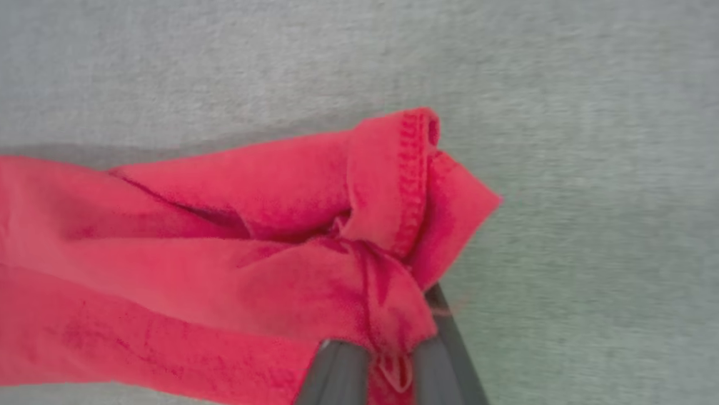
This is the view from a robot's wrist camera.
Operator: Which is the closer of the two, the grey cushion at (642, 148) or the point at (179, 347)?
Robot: The grey cushion at (642, 148).
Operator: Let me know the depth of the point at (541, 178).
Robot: 0.147 m.
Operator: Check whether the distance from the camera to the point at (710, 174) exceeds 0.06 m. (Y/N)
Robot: Y.
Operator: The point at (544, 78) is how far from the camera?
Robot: 0.149 m.
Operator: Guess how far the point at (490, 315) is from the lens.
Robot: 0.150 m.
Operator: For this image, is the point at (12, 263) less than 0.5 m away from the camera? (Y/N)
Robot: Y.
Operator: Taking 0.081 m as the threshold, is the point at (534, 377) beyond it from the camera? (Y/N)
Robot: Y.
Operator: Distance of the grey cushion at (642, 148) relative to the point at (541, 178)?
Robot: 0.044 m.
